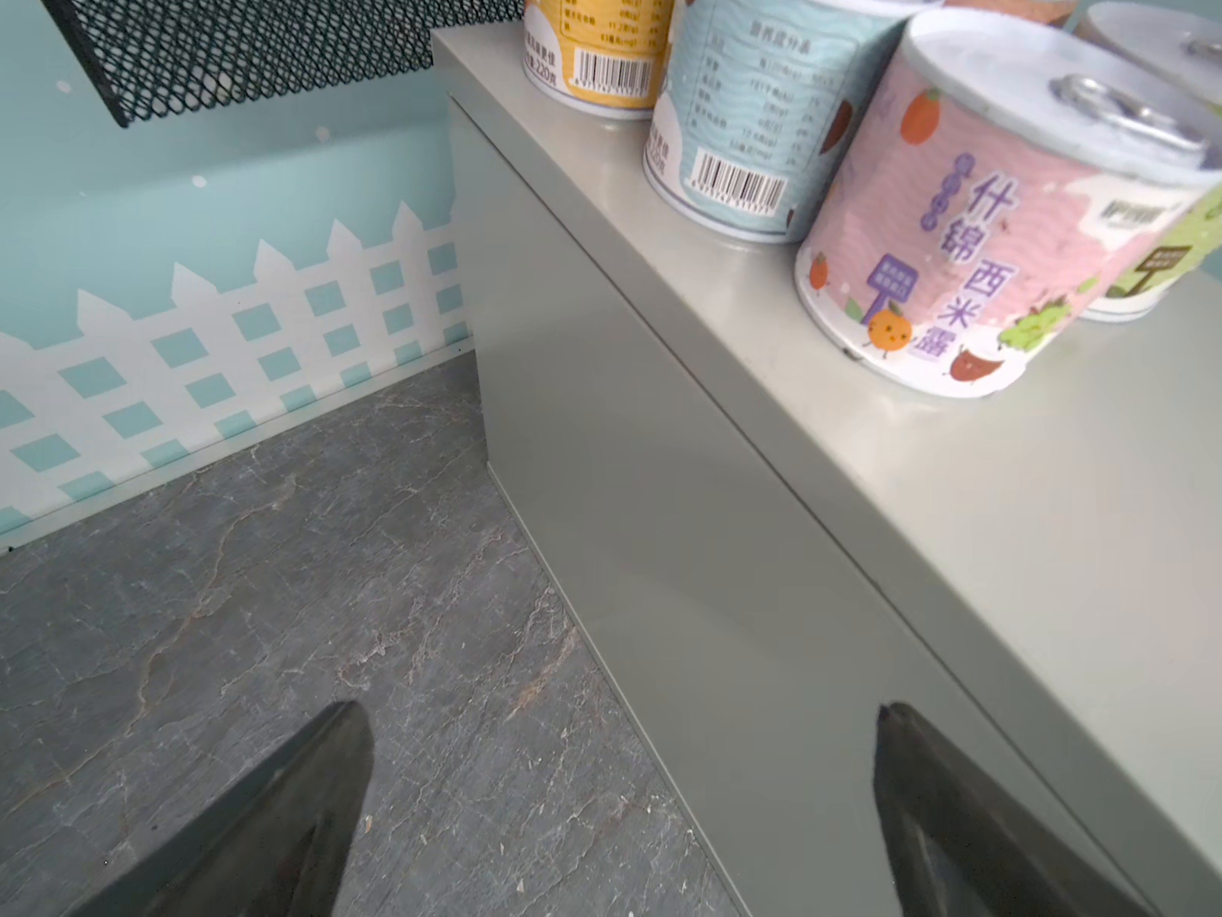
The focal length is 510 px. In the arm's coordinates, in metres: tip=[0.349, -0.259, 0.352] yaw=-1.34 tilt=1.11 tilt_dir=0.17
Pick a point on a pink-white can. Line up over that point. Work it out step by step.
Pink-white can: at (1027, 163)
Going straight down, the gripper lands at: (553, 825)
Gap right in the picture ≈ 0.075 m
Gap up in the picture ≈ 0.085 m
Picture right, in the arm's axes = (cos(yaw), sin(yaw)) = (cos(-1.34), sin(-1.34)) = (0.229, -0.973)
Picture up, in the arm's axes = (-sin(yaw), cos(yaw)) = (0.973, 0.229)
Move = gap right × picture right + gap up × picture up = 0.075 × (0.229, -0.973) + 0.085 × (0.973, 0.229) = (0.100, -0.054) m
Target = tip + move = (0.349, -0.259) + (0.100, -0.054) = (0.449, -0.313) m
Length of the move = √(0.100² + (-0.054)²) = 0.114 m
Lined up before the move (within 0.02 m)? 0.114 ≥ 0.02, so no
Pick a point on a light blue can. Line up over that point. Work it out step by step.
Light blue can: at (772, 68)
Going straight down, the gripper lands at: (553, 825)
Gap right in the picture ≈ 0.036 m
Gap up in the picture ≈ 0.139 m
Picture right, in the arm's axes = (cos(yaw), sin(yaw)) = (cos(-1.34), sin(-1.34)) = (0.229, -0.973)
Picture up, in the arm's axes = (-sin(yaw), cos(yaw)) = (0.973, 0.229)
Move = gap right × picture right + gap up × picture up = 0.036 × (0.229, -0.973) + 0.139 × (0.973, 0.229) = (0.143, -0.003) m
Target = tip + move = (0.349, -0.259) + (0.143, -0.003) = (0.492, -0.262) m
Length of the move = √(0.143² + (-0.003)²) = 0.143 m
Lined up before the move (within 0.02 m)? 0.143 ≥ 0.02, so no
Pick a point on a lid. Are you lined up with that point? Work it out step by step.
Lid: at (1220, 62)
Going straight down, the gripper lands at: (553, 825)
Gap right in the picture ≈ 0.172 m
Gap up in the picture ≈ 0.157 m
Picture right, in the arm's axes = (cos(yaw), sin(yaw)) = (cos(-1.34), sin(-1.34)) = (0.229, -0.973)
Picture up, in the arm's axes = (-sin(yaw), cos(yaw)) = (0.973, 0.229)
Move = gap right × picture right + gap up × picture up = 0.172 × (0.229, -0.973) + 0.157 × (0.973, 0.229) = (0.192, -0.131) m
Target = tip + move = (0.349, -0.259) + (0.192, -0.131) = (0.541, -0.390) m
Length of the move = √(0.192² + (-0.131)²) = 0.232 m
Lined up (within 0.02 m)? 0.232 ≥ 0.02, so no
